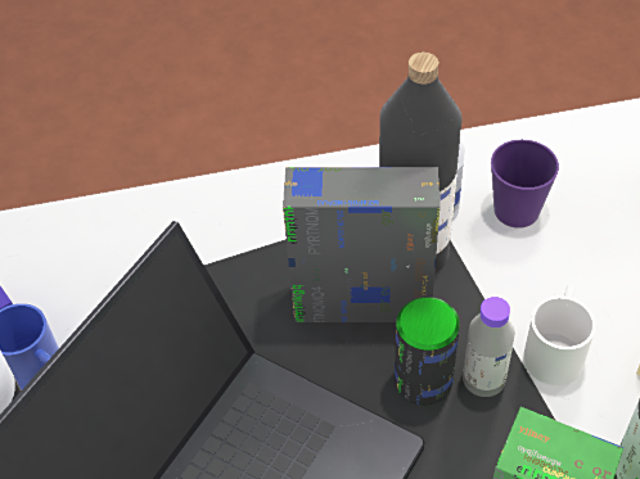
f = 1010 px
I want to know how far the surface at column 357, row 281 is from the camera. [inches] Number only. 44.6
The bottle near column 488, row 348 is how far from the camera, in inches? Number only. 41.4
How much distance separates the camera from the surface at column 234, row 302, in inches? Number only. 48.1
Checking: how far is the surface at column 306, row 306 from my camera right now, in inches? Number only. 46.2
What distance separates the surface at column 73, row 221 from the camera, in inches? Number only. 51.7
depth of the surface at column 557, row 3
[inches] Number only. 106.4
